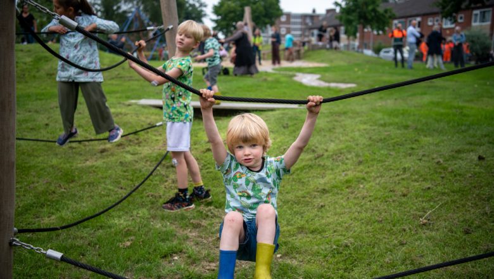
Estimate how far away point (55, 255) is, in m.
2.41
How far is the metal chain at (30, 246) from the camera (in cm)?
243.4
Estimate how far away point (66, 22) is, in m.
2.52
